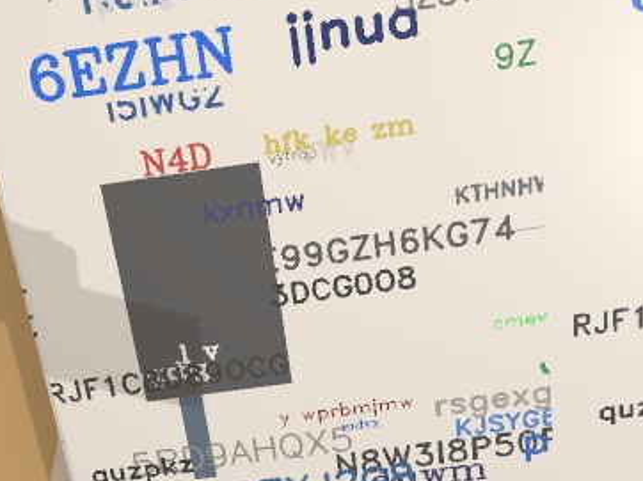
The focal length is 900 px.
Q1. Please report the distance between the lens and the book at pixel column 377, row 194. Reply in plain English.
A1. The book at pixel column 377, row 194 appears at a camera distance of 14.6 cm.

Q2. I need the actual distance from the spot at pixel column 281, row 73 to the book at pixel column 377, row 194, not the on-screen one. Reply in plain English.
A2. The vector from the spot at pixel column 281, row 73 to the book at pixel column 377, row 194 has a length of 2.5 cm.

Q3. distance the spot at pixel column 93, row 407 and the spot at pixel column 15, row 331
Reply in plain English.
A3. Going straight from the spot at pixel column 93, row 407 to the spot at pixel column 15, row 331 covers 2.4 cm.

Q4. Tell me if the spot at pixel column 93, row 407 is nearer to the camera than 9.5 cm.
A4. Nope.

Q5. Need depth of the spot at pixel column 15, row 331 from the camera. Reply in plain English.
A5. In camera coordinates, the spot at pixel column 15, row 331 has a depth of 16.7 cm.

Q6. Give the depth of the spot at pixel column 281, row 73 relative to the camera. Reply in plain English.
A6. In camera coordinates, the spot at pixel column 281, row 73 has a depth of 13.8 cm.

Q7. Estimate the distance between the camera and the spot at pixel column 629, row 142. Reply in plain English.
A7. The spot at pixel column 629, row 142 has a depth from the camera of 14.6 cm.

